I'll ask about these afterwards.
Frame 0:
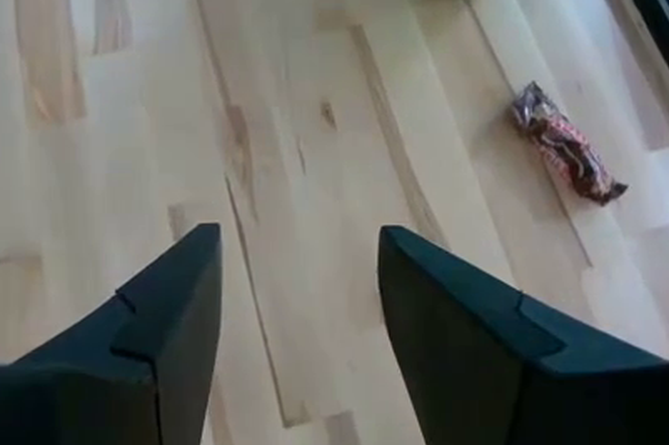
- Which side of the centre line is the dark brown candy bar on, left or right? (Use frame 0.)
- Right.
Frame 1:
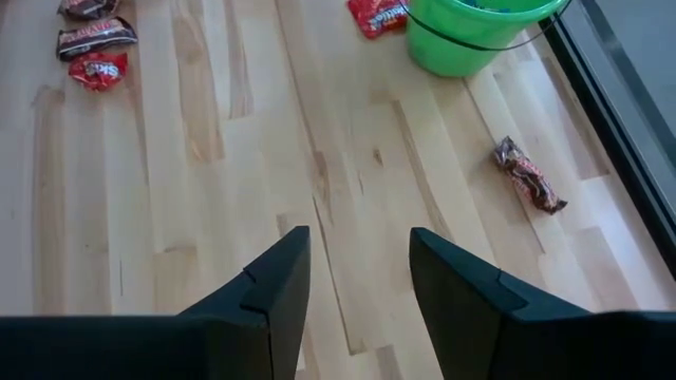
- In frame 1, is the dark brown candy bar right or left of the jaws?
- Right.
